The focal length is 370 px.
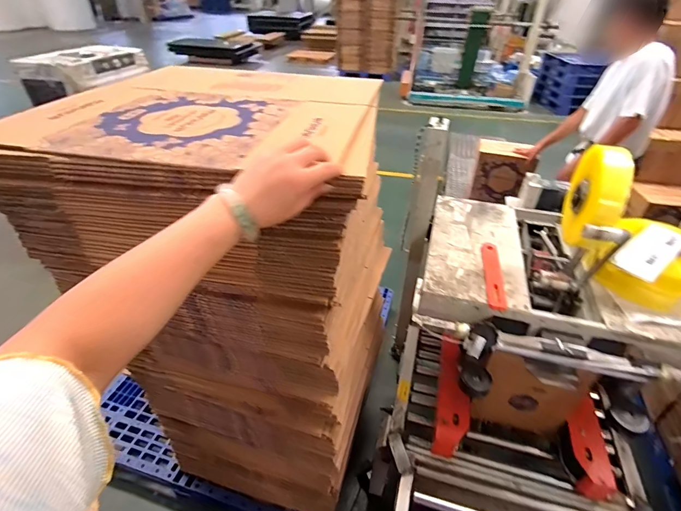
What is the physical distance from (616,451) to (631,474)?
0.229 ft

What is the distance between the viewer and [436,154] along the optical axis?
3.503 ft

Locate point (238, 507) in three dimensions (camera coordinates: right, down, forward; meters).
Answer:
(-0.370, 0.913, 1.307)

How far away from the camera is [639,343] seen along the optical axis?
84.7cm

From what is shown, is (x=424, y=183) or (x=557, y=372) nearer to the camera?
(x=557, y=372)

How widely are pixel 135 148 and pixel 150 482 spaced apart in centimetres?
145.7

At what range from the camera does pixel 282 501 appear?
1.250 metres

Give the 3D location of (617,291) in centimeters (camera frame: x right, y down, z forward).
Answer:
(71.4, 9.4, 93.1)

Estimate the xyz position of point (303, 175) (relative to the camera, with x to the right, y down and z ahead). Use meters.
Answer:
(-0.045, -0.096, 0.445)

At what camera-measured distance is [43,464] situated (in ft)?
0.769

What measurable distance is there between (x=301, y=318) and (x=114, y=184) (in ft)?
1.173

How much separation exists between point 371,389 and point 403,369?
0.716 m

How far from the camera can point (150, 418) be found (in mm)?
1519

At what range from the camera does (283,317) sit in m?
0.666

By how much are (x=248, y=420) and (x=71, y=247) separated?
1.965 ft

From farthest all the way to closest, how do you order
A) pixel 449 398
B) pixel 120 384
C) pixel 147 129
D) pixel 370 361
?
pixel 120 384 > pixel 370 361 > pixel 449 398 > pixel 147 129

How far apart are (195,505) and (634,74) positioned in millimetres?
2614

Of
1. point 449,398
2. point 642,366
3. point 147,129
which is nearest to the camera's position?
point 147,129

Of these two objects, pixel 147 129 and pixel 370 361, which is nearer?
pixel 147 129

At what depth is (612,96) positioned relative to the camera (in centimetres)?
178.2

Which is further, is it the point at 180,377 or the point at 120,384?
the point at 120,384

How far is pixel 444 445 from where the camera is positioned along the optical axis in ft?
3.343

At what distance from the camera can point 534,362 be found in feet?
2.944
